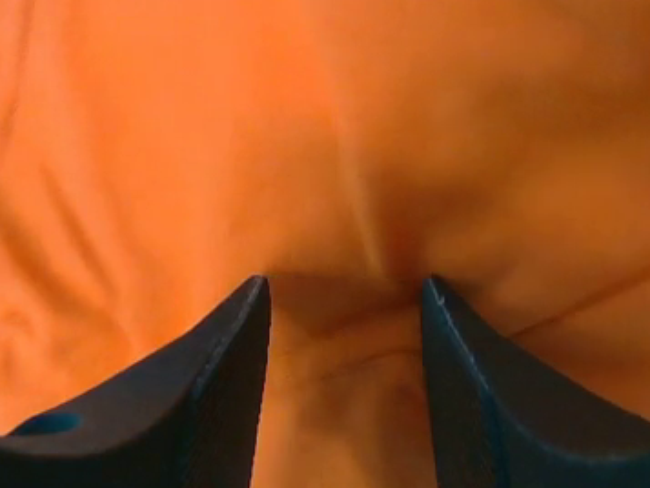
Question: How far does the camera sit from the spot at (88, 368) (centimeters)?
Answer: ~19 centimeters

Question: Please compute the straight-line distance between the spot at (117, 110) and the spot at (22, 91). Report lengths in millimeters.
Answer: ~34 millimeters

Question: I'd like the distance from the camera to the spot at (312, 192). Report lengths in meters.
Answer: ~0.15 meters

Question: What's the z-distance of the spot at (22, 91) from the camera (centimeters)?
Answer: ~19 centimeters

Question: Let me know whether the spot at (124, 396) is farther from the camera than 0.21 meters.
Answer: No

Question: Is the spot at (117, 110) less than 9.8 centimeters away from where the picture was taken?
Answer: No

